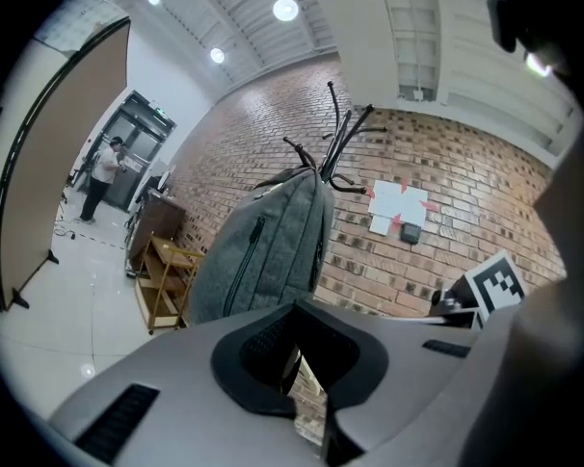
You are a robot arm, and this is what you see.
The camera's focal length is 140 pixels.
| distance from camera to point (289, 187) | 9.6 inches |
| camera proximity point (171, 311) vs point (214, 129) | point (171, 311) |
| distance point (215, 116) to point (214, 129) | 36.1 inches |
